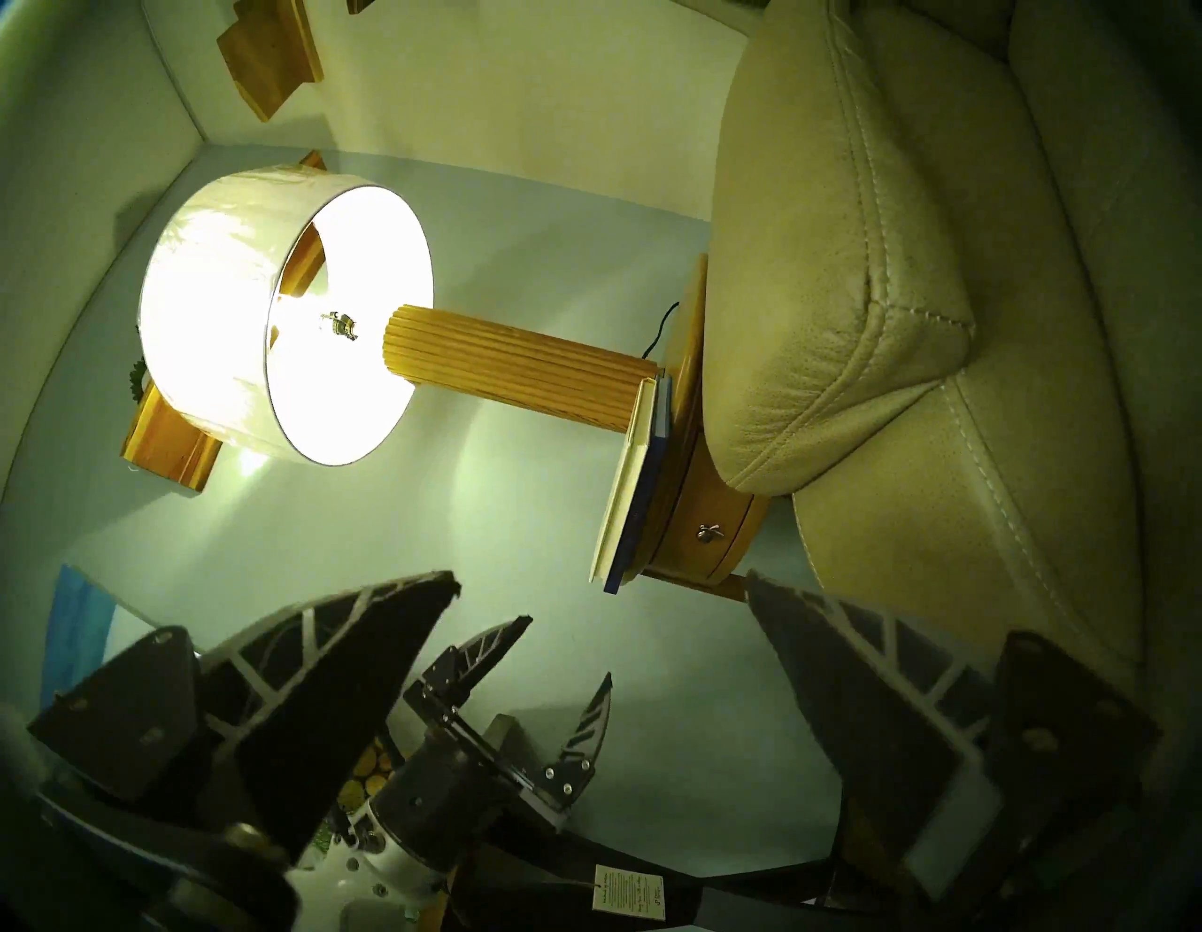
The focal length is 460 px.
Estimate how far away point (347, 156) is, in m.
1.35
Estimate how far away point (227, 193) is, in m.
0.53
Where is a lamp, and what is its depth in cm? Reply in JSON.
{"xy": [214, 299], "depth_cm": 49.8}
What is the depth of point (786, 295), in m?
0.17
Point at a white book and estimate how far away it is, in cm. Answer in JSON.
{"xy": [636, 445], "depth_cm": 42.6}
